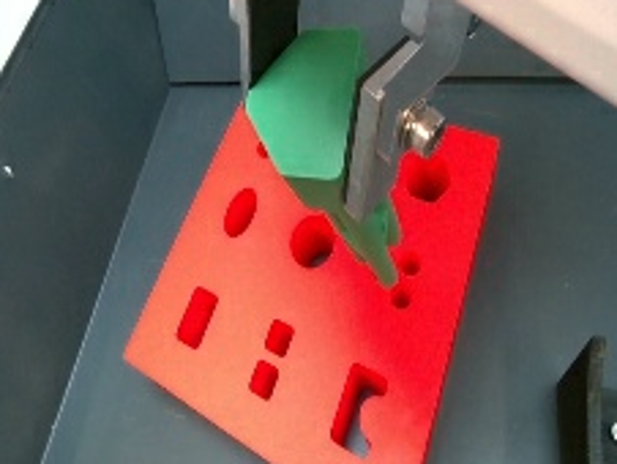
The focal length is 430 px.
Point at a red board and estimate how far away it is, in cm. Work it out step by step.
Pixel: (257, 317)
Edges: (163, 272), (452, 344)
Span in the image = sqrt((452 - 163)**2 + (344 - 272)**2) = 298 px
True span ~ 23.0 cm
Depth = focal length * true span / span in the image = 430 * 23.0 / 298 = 33.2 cm
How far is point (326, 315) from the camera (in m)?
0.309
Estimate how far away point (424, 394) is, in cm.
27.1
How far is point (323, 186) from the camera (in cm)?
13.5
